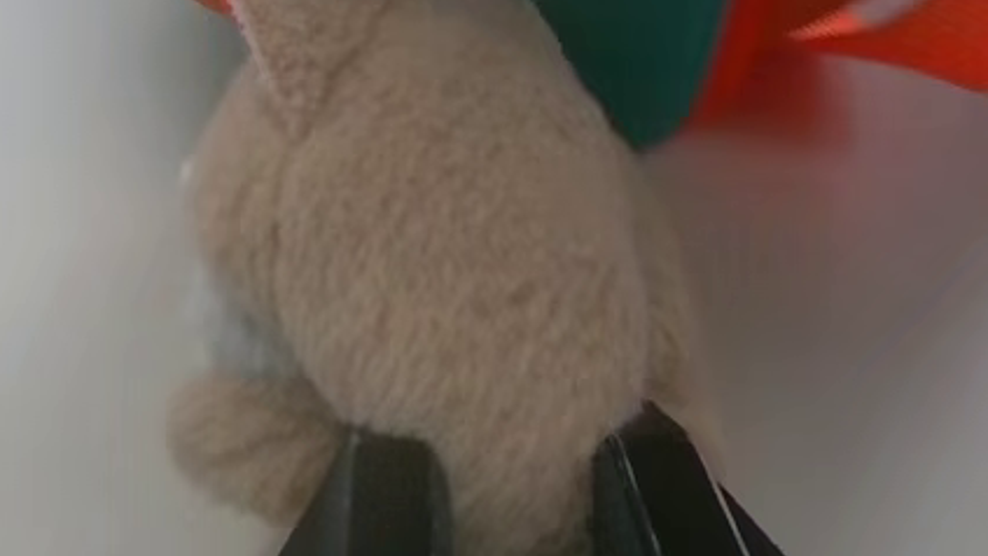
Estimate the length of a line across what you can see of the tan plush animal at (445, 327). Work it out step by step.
Physical span ≈ 4.7 cm
Endpoints: (217, 292), (692, 365)
Apparent span = √((692 - 217)² + (365 - 292)²) = 481 px
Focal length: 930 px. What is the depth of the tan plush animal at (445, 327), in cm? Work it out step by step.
Distance = focal length × physical span / apparent span = 930 × 4.7 / 481 = 9.1 cm
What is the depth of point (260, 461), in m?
0.091
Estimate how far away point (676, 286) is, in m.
0.092
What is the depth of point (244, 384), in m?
0.094
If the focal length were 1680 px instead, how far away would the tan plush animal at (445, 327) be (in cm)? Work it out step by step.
Distance = focal length × physical span / apparent span = 1680 × 4.7 / 481 = 16.4 cm
